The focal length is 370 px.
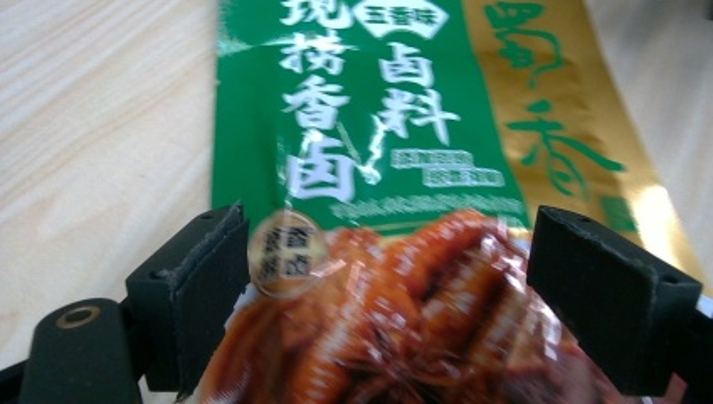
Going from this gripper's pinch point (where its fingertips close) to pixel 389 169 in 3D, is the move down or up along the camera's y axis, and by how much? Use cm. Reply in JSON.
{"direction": "up", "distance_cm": 1.8}

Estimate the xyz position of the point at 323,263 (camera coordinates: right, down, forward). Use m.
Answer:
(-0.009, 0.018, 0.105)

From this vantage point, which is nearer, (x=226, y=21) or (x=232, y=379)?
(x=232, y=379)

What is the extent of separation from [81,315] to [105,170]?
0.081 m

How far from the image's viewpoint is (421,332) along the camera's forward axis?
0.099m

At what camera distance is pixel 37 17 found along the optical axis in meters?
0.150

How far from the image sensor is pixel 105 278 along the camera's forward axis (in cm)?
11.2

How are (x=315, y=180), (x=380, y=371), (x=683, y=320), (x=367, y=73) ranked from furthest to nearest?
(x=367, y=73)
(x=315, y=180)
(x=380, y=371)
(x=683, y=320)

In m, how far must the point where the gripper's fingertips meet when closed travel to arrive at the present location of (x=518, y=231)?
0.041

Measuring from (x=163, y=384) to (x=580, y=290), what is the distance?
8.3 cm

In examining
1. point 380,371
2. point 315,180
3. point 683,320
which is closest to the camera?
point 683,320

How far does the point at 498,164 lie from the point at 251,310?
0.092m

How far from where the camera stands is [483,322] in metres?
0.101

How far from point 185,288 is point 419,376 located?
0.064 meters

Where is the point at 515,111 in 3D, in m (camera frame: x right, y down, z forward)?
(0.061, -0.035, 0.139)

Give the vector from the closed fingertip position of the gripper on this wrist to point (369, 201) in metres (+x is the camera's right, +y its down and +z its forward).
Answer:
(-0.006, -0.008, 0.002)

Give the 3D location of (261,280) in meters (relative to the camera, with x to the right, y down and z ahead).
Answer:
(-0.024, 0.020, 0.093)

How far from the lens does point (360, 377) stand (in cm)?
9.3

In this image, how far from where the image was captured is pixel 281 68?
14.0cm

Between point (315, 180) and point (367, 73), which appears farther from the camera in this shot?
point (367, 73)

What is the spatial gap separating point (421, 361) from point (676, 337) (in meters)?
0.055

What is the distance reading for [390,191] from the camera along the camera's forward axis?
0.118m

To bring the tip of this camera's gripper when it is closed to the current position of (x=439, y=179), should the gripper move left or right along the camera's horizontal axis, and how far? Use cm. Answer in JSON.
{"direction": "right", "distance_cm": 1.8}

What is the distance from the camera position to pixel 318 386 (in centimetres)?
9.1

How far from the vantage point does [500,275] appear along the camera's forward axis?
0.098 m

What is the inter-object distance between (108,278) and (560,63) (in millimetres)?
188

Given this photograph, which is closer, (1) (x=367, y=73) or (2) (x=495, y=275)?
(2) (x=495, y=275)
